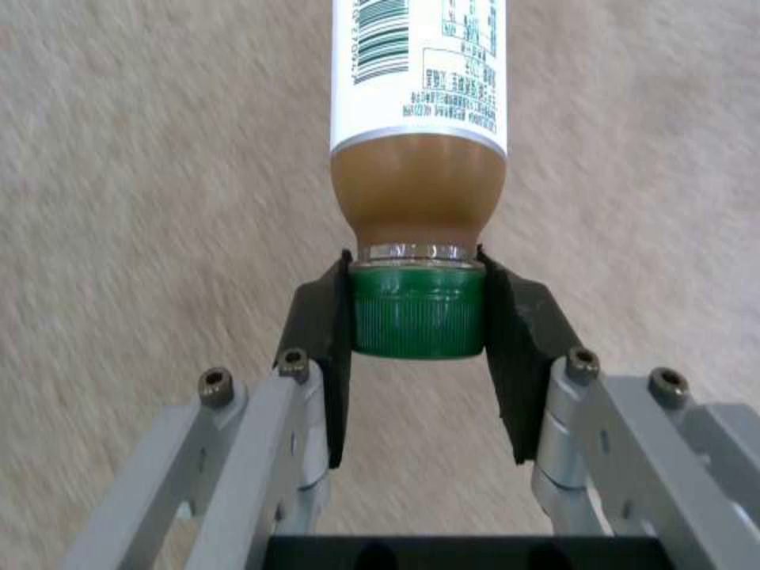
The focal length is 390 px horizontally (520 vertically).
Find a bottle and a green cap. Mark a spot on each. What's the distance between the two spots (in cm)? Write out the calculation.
Bottle: at (418, 125), depth: about 10.4 cm
Green cap: at (416, 311), depth: about 10.9 cm
Offset across the image: about 3.8 cm
Depth offset = 10.9 - 10.4 = 0.5 cm
Total distance = sqrt(offset across the image^2 + depth offset^2) = sqrt(3.8^2 + 0.5^2) = 3.8 cm
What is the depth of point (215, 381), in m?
0.09
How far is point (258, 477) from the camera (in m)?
0.06
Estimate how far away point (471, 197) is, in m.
0.11
